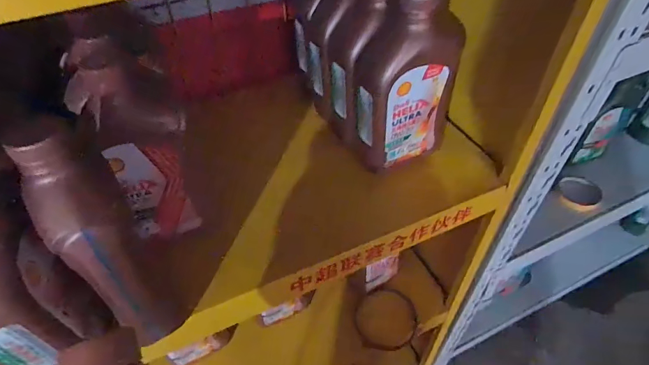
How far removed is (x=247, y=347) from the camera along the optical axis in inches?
28.34

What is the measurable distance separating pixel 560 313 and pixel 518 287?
0.27 m

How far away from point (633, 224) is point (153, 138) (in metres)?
1.43

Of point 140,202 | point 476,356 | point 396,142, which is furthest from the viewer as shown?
point 476,356

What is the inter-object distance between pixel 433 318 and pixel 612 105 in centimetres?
55.1

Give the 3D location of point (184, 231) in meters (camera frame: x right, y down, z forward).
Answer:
(-0.155, 0.054, 0.430)

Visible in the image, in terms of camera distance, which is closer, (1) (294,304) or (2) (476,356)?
(1) (294,304)

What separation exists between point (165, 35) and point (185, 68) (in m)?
0.04

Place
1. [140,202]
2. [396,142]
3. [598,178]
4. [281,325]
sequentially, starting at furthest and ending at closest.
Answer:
[598,178]
[281,325]
[396,142]
[140,202]

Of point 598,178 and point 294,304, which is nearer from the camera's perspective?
point 294,304

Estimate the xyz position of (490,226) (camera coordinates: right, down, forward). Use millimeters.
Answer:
(243, 65, 588)

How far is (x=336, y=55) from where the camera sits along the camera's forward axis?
51.1cm

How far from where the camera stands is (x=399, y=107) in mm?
466

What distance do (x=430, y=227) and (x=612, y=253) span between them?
110.2 centimetres

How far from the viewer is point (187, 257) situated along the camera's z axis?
0.43 m

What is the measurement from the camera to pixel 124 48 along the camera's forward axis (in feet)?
1.12

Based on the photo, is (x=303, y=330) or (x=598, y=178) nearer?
(x=303, y=330)

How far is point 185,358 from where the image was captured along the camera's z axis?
68.1 cm

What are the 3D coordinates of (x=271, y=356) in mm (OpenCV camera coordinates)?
(-100, 324, 724)

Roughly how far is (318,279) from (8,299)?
28.7cm

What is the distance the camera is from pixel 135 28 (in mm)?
343

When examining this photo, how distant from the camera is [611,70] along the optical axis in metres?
0.42

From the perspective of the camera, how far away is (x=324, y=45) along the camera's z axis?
0.52 meters
